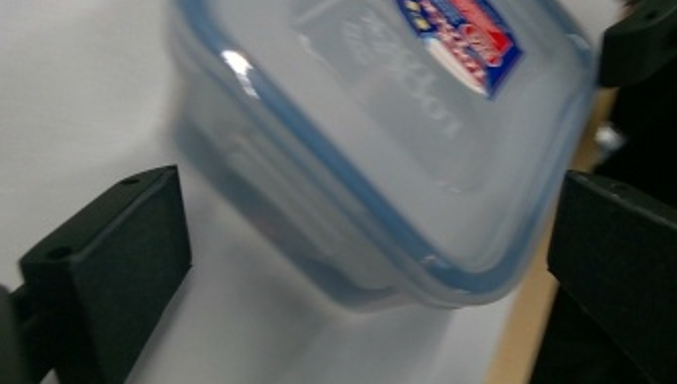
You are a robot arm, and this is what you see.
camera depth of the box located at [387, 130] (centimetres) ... 9
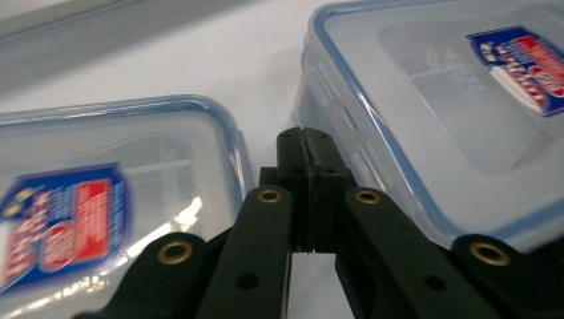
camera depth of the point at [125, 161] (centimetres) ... 16
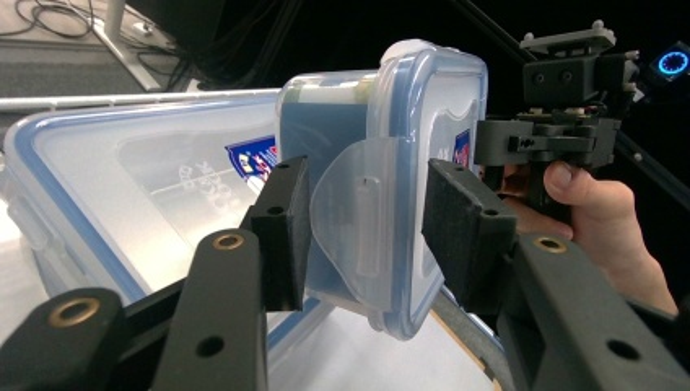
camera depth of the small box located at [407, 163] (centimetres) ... 12
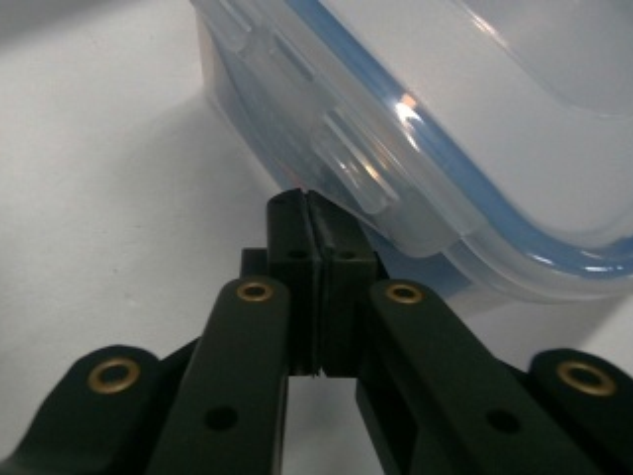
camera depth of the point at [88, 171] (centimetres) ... 13
